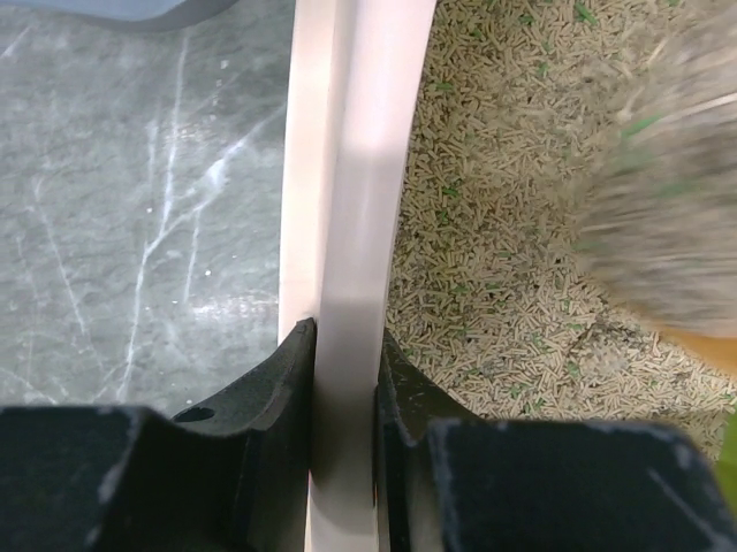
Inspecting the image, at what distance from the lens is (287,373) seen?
3.86 inches

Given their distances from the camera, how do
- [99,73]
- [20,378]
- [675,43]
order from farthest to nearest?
[20,378] > [99,73] > [675,43]

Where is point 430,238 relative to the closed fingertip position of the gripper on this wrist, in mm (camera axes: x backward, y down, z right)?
(-85, -39, 39)

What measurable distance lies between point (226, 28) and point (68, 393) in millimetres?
254

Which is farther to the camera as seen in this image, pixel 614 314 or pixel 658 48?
pixel 614 314

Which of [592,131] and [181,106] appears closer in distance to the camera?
[592,131]

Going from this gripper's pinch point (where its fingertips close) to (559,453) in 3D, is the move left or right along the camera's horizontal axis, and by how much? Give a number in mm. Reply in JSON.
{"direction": "right", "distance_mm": 20}

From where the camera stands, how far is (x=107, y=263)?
0.278 meters

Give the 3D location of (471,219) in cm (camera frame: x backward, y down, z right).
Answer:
(-23.5, -3.1, 5.5)

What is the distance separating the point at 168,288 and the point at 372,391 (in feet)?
0.748

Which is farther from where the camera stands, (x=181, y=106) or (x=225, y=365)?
(x=225, y=365)

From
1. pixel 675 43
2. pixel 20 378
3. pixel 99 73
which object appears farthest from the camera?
pixel 20 378

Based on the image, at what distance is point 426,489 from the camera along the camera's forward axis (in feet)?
0.102

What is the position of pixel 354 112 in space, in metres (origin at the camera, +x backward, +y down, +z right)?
(-0.083, -0.031, -0.002)

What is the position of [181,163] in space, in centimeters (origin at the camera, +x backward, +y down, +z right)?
(-26.1, -6.7, -10.8)

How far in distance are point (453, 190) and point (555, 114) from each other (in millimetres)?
64

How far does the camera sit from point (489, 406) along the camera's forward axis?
0.256m

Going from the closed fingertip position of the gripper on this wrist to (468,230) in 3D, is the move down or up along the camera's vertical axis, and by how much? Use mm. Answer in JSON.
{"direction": "up", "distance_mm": 43}

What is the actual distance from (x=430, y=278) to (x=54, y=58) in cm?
24.4

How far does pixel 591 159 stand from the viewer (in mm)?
230

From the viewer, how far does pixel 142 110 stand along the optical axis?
256mm

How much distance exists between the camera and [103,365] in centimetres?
29.4

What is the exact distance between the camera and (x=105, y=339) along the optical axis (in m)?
0.290

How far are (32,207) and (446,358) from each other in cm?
26.3

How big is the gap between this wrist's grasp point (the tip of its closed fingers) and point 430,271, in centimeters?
9.8

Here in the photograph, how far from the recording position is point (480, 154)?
9.01 inches

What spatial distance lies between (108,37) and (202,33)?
53mm
